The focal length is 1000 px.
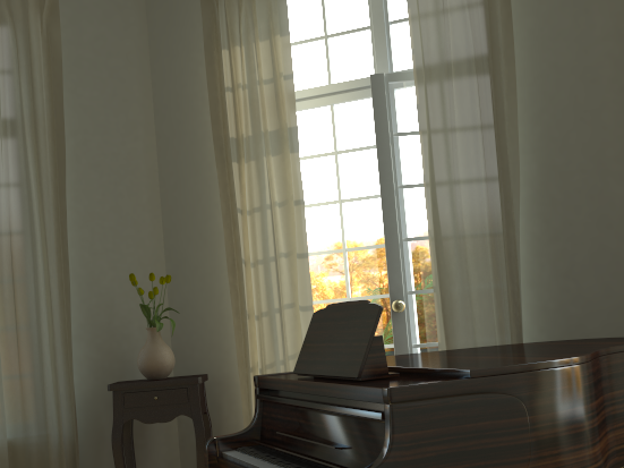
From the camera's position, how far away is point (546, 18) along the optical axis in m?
5.13

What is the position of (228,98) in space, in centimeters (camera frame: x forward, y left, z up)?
(573, 48, 77)

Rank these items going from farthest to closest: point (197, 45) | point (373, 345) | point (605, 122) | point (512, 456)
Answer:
point (197, 45)
point (605, 122)
point (373, 345)
point (512, 456)

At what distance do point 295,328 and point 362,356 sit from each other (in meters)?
2.11

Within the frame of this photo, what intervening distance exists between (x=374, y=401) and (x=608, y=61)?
103 inches

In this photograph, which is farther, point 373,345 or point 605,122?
point 605,122

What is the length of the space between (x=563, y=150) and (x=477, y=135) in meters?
0.44

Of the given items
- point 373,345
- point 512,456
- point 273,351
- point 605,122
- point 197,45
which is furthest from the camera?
point 197,45

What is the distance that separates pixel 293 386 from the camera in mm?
3923

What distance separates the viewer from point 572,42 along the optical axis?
507 centimetres

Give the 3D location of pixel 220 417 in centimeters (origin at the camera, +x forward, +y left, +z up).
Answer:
(587, 54, -108)

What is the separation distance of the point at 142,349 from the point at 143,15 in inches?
81.5

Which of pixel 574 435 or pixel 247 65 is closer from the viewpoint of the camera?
pixel 574 435

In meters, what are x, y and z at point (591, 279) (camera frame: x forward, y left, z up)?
(4.98, -1.39, -0.23)

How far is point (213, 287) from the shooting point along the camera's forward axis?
5928 millimetres

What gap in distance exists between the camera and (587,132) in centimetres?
502

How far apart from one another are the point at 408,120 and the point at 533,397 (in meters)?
2.61

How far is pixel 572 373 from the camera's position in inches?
130

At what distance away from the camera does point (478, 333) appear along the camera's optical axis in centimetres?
504

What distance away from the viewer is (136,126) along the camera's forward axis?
6116mm

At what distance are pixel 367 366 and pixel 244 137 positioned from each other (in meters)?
2.52

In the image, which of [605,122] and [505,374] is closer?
[505,374]

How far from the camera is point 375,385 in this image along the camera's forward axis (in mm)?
3217
